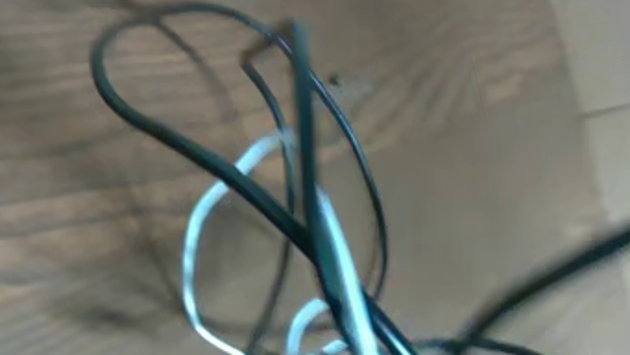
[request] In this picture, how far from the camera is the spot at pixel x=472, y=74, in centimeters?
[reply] About 59.7 centimeters from the camera.
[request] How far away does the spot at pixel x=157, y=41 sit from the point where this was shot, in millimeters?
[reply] I'd estimate 313 millimeters.
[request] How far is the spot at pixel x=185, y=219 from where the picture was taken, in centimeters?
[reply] Roughly 30.3 centimeters.
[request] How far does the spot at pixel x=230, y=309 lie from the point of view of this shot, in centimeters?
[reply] The camera is 31.3 centimeters from the spot at pixel x=230, y=309.
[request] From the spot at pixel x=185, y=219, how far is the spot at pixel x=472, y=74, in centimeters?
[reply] 38.0 centimeters or so.
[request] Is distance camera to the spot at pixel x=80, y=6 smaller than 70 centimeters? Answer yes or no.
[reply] yes
